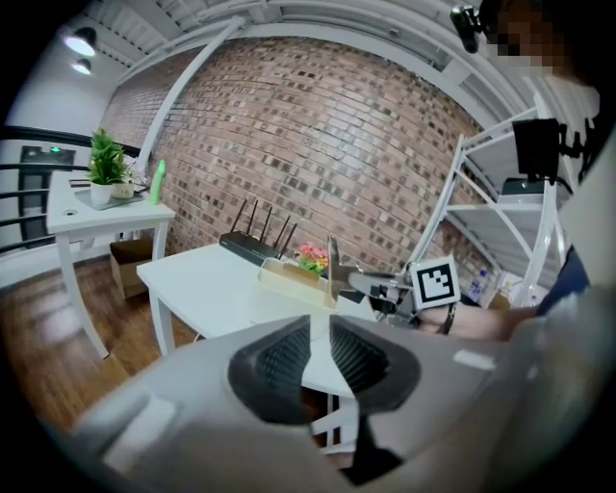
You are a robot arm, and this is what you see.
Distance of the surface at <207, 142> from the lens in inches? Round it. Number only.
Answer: 28
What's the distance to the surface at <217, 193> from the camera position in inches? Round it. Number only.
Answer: 31
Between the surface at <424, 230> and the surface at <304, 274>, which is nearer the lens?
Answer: surface at <304, 274>
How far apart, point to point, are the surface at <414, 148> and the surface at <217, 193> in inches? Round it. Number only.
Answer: 47
